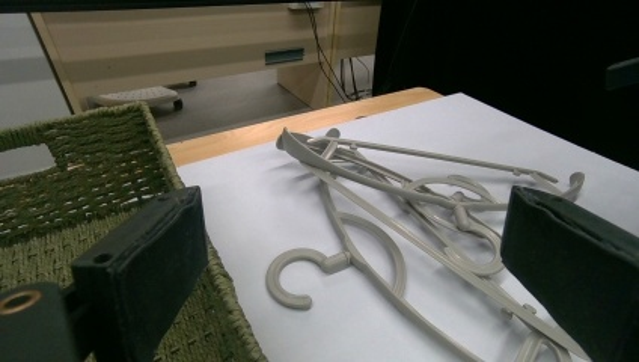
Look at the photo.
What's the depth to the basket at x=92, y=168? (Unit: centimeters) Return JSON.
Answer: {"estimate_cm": 31.6}
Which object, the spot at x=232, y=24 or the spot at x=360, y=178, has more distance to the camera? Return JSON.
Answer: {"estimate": "spot at x=232, y=24"}
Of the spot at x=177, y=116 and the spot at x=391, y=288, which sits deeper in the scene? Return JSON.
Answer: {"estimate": "spot at x=177, y=116"}
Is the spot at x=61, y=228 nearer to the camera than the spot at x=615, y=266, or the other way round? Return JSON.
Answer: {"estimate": "spot at x=615, y=266"}
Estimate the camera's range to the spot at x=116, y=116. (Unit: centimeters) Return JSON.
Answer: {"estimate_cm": 30.3}
